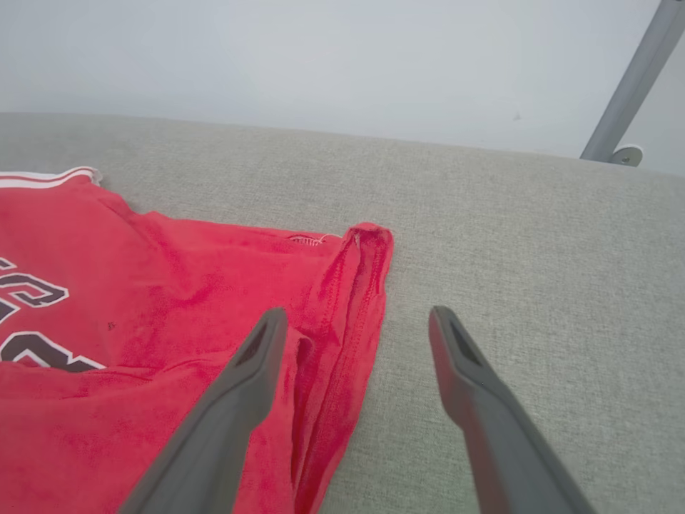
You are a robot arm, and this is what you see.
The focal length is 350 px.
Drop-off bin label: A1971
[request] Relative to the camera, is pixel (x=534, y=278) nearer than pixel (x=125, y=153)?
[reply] yep
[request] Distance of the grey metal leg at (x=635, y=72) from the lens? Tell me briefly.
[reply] 41.5cm or so.
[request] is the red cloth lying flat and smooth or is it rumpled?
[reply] It's rumpled, with visible folds and creases.
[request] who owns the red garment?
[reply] Can't tell who owns it from a photo.
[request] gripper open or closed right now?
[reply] Open, fingers apart
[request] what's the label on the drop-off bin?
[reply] The drop-off bin label is A1971.
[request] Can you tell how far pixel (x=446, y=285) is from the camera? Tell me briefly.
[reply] Estimated at 23.9cm.
